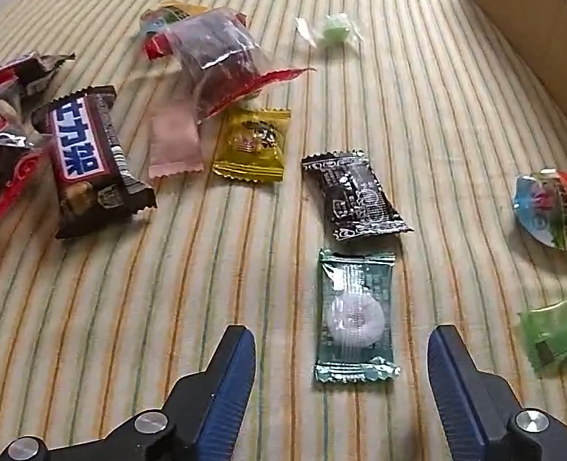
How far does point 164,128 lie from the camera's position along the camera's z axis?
7.19 inches

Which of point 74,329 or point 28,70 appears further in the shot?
point 28,70

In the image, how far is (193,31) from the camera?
0.611 ft

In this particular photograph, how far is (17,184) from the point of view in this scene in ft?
0.475

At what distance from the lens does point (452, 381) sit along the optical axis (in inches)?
3.71

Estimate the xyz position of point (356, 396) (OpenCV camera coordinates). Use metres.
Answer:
(0.021, 0.050, 0.128)

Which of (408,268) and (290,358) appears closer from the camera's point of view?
(290,358)

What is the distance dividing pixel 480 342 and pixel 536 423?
0.071 m

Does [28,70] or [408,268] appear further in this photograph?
[28,70]

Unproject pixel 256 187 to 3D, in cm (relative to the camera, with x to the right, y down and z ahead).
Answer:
(-1.1, -1.7, 17.4)

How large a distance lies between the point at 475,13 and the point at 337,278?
26.5cm

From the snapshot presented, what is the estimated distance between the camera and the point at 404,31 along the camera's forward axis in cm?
25.9

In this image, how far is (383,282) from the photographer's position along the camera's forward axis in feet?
0.496

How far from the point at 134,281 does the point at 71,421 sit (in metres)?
0.052

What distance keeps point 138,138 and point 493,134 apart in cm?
17.2

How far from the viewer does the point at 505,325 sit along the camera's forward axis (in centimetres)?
14.3

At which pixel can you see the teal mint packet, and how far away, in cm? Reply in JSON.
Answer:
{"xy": [355, 316], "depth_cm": 14.2}

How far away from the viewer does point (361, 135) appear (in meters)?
0.198
